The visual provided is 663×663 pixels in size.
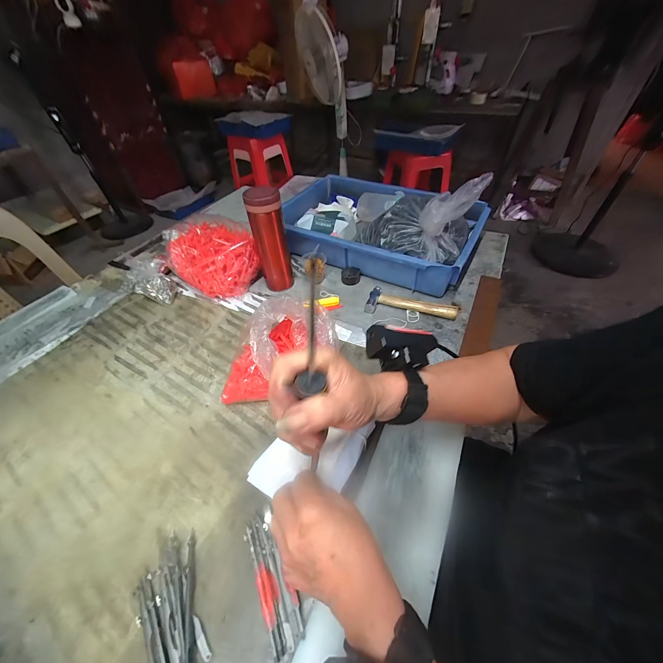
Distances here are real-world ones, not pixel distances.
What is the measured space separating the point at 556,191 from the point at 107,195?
3.196m

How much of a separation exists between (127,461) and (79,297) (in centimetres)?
41.1

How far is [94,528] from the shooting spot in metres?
0.317

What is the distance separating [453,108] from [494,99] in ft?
0.737

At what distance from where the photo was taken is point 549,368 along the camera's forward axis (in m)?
0.267

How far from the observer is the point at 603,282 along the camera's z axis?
4.894 feet

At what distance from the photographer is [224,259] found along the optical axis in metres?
0.536

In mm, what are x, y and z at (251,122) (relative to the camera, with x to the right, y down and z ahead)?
(-524, -1376, 1865)

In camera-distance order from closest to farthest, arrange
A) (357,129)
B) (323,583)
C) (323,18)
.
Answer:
1. (323,583)
2. (323,18)
3. (357,129)

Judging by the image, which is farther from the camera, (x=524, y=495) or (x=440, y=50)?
(x=440, y=50)

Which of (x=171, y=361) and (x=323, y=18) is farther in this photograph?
(x=323, y=18)

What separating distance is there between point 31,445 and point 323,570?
1.412 ft

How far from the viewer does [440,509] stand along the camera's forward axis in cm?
30.5

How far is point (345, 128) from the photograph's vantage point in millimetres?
2083

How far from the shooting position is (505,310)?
138.1 cm

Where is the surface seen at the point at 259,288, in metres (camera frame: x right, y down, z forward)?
(-0.149, -0.088, 0.590)

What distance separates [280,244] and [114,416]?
1.239 ft

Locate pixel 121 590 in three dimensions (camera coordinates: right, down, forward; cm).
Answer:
(-20.6, 25.4, 27.9)

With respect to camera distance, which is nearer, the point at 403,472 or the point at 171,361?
the point at 403,472

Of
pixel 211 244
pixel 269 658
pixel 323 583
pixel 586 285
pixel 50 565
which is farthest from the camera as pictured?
pixel 586 285

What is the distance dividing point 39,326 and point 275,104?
2.413 m

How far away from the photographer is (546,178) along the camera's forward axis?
179.3 cm

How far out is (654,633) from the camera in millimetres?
136
